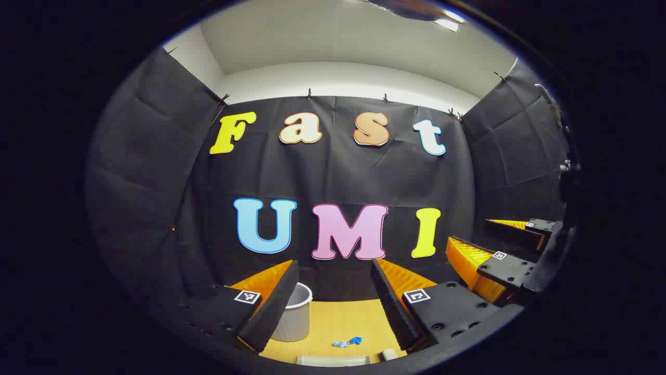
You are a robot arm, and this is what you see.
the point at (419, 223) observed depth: 54.1 centimeters.
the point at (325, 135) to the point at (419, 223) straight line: 50.9 centimeters.
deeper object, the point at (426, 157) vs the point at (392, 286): The point at (426, 157).
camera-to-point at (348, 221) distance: 54.6 centimeters.
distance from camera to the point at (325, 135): 57.3 centimeters.
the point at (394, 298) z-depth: 6.2 centimeters.
